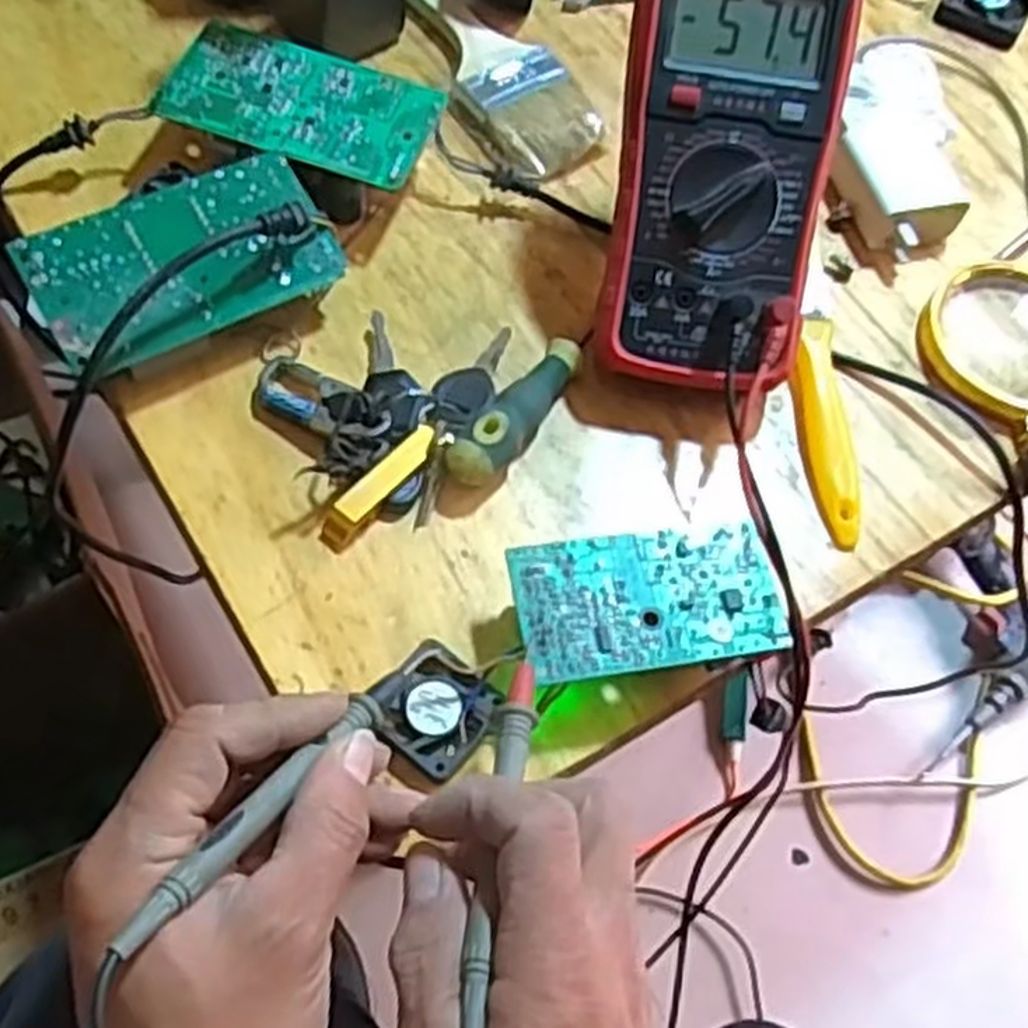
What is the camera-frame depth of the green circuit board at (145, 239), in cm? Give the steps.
Opposite edges: (29, 314), (316, 211)
Real size parallel to the image plane ~ 13.0 cm
Size in the image = sqrt((316 - 29)**2 + (314 - 211)**2) = 305 px
Focal length ~ 1080 px
Depth = focal length * real size / size in the image = 1080 * 13.0 / 305 = 46.0 cm
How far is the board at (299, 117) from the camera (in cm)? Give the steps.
Opposite edges: (174, 63), (427, 143)
Real size parallel to the image plane ~ 12.5 cm
Size in the image = sqrt((427 - 174)**2 + (143 - 63)**2) = 265 px
Depth = focal length * real size / size in the image = 1080 * 12.5 / 265 = 50.9 cm
